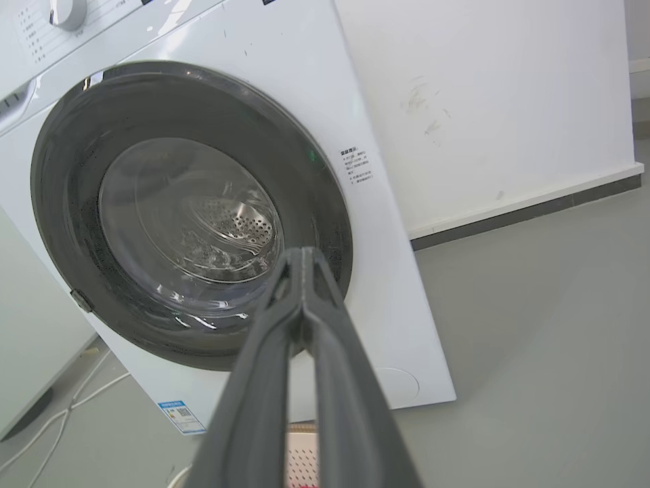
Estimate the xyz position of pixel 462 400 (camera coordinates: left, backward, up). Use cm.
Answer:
(-25.6, -64.3, -29.1)

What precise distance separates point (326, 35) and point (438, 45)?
2.090 ft

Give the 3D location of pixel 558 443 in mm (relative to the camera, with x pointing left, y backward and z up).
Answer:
(-359, -529, -307)

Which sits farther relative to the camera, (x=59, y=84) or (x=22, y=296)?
(x=22, y=296)

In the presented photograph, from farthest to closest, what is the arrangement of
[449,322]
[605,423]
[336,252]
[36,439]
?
[36,439], [449,322], [605,423], [336,252]

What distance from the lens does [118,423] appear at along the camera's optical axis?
2.997 ft

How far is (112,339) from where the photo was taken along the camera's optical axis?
0.62 metres

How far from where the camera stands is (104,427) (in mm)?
919

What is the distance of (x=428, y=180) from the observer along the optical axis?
1022 millimetres

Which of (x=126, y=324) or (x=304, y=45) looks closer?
(x=304, y=45)

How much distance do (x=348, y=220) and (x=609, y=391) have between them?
53.9cm

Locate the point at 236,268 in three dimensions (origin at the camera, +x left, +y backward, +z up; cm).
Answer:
(15.7, -58.0, -4.2)

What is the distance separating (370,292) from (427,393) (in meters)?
0.25

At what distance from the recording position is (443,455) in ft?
1.88

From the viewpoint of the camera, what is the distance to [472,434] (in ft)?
1.92

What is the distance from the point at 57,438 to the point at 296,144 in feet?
3.96

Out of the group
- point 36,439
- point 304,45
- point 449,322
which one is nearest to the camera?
point 304,45

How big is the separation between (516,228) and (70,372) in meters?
1.73

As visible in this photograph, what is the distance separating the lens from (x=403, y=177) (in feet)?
3.36

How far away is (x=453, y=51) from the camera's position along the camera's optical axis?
2.840 ft

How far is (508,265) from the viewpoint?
0.92 metres

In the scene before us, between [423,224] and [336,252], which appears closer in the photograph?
[336,252]

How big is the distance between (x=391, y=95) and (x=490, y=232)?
0.52 m
